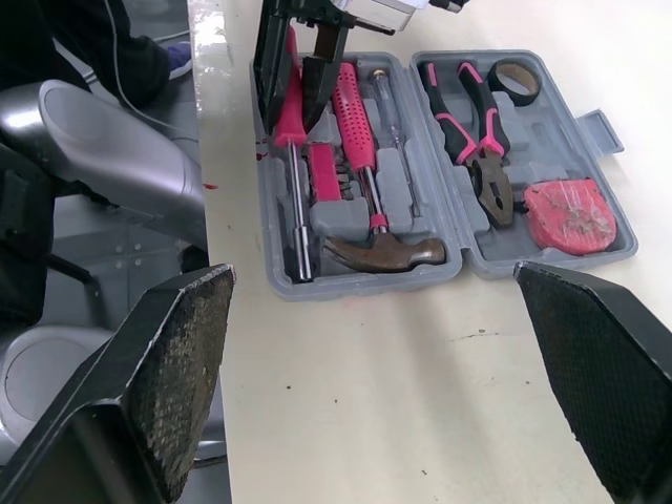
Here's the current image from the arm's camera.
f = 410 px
Question: If I'm looking through this camera, how far away is the black tape roll near (515,79)? Measure in centimetres. Roughly is fine. Just the number.
Answer: 33

Question: What's the camera depth reading for the pliers near (491,187)? Measure in centimetres. Roughly is fine. Just the number.
Answer: 28

Question: What distance is the hammer near (383,253) from the camera at? Measure in centimetres. Roughly is fine. Just the number.
Answer: 25

Question: i need the depth for the red tape measure near (572,215)
Measure in centimetres. Roughly is fine. Just the number.
Answer: 27

Question: Quick one: depth of the spot at (326,259)? Measure in centimetres. Roughly is fine. Just the number.
Answer: 25

